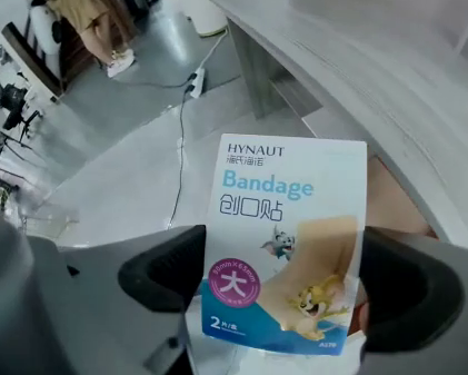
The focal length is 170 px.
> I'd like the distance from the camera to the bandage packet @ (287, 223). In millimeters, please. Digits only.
77
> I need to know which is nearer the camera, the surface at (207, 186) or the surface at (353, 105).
surface at (353, 105)
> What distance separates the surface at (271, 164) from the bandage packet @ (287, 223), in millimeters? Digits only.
29
